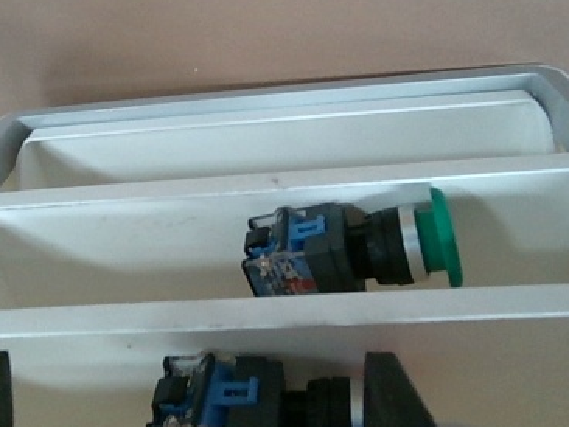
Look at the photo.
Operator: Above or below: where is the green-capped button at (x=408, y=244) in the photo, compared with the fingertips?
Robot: In the photo, the green-capped button at (x=408, y=244) is above the fingertips.
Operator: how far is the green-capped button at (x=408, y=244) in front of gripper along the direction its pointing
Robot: That'd be 5.0 cm.
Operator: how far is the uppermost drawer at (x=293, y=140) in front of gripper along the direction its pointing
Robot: That'd be 13.6 cm.
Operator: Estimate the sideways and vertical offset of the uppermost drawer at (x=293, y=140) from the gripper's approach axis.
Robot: You'd move 4.2 cm right and 5.9 cm up.
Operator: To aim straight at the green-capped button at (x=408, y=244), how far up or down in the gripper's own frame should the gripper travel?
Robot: Jog 2.8 cm up.
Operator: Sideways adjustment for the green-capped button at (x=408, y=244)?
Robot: Something like 7.4 cm right.
